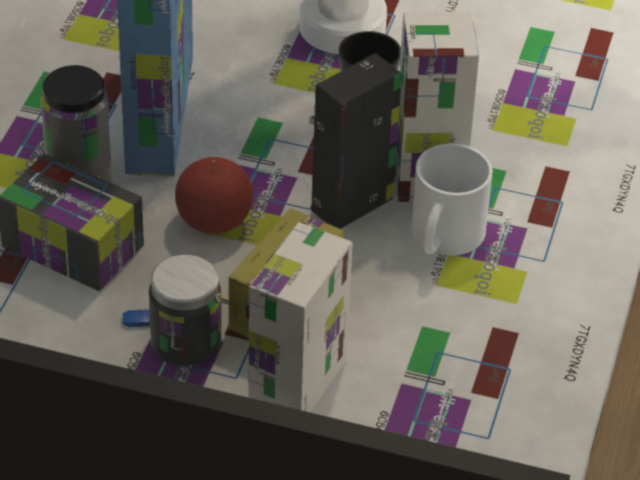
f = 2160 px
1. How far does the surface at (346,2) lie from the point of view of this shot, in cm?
Approximately 249 centimetres.
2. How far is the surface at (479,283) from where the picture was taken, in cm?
Approximately 226 centimetres.
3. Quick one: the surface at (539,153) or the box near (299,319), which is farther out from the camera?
The surface at (539,153).
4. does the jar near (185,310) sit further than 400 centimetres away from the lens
Nope.
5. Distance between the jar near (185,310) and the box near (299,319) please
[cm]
Approximately 15 centimetres.
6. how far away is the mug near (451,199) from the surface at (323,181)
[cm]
Approximately 14 centimetres.
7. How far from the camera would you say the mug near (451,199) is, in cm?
Approximately 223 centimetres.
